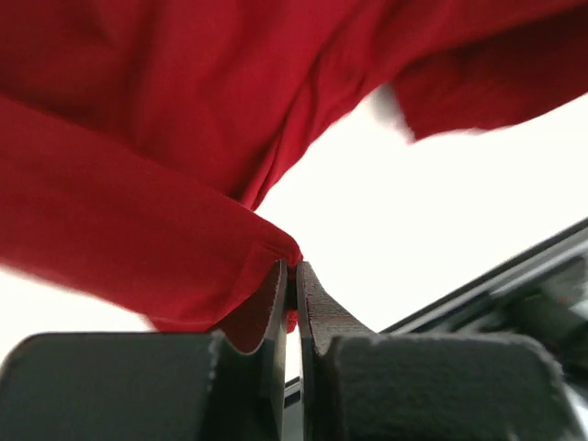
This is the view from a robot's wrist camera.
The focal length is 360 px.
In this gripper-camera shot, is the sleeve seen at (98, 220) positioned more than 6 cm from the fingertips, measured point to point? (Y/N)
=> Y.
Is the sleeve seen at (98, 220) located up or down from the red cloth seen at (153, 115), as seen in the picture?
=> Down.
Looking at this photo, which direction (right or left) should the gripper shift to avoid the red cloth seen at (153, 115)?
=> Right.
